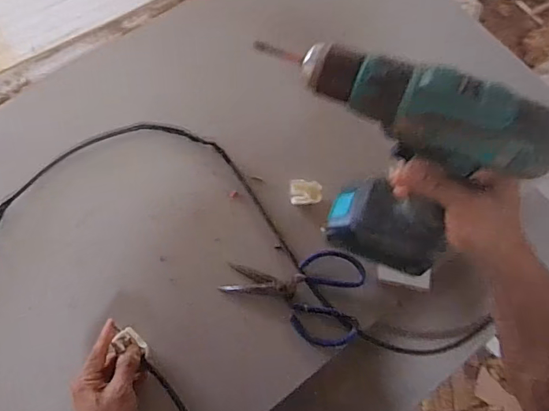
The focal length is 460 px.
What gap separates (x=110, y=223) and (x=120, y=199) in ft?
0.126

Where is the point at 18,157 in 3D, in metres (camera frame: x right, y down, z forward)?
(-0.460, -0.086, 0.800)

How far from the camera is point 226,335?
0.596m

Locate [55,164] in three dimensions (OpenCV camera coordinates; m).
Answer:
(-0.325, -0.060, 0.662)

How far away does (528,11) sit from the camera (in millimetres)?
1950

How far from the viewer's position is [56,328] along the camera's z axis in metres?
0.592

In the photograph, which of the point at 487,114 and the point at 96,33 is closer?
the point at 487,114

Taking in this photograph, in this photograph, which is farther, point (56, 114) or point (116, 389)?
point (56, 114)

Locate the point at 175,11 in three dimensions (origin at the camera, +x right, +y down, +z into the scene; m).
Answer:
(-0.190, -0.366, 0.880)

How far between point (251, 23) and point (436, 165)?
0.677 meters

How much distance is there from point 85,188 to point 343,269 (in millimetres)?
388

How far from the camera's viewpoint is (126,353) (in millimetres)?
536

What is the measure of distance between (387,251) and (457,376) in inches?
43.54

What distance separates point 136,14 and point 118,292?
527mm

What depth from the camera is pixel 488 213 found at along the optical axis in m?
0.369

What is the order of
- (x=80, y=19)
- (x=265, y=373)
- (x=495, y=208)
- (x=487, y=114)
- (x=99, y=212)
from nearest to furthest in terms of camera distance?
(x=487, y=114) → (x=495, y=208) → (x=265, y=373) → (x=99, y=212) → (x=80, y=19)

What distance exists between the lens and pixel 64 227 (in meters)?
0.634

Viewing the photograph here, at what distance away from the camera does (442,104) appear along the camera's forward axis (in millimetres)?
327

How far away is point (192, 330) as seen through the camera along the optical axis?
59.7 cm

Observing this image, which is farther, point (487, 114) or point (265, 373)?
point (265, 373)

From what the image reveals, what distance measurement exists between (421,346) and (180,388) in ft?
1.117

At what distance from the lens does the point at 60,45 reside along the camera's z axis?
808mm

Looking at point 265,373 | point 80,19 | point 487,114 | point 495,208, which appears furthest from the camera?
point 80,19
